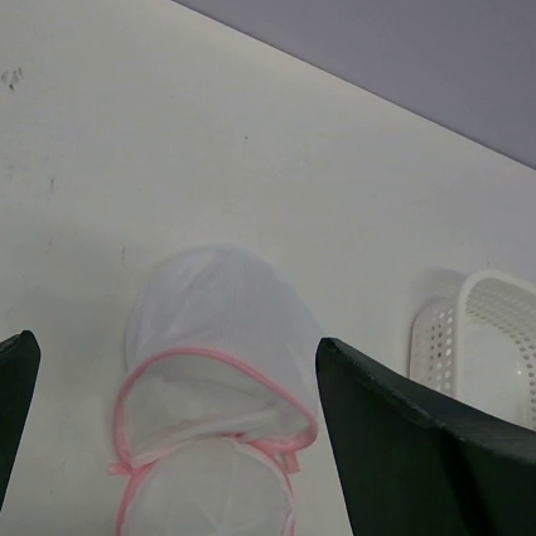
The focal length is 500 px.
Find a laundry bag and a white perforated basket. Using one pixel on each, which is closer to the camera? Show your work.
Laundry bag: pixel (220, 343), depth ≈ 42.6 cm
White perforated basket: pixel (497, 346), depth ≈ 61.7 cm
Depths: 42.6 < 61.7
Closer to the camera: laundry bag
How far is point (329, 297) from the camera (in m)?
0.537
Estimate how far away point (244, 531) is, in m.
0.422
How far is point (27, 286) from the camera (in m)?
0.400
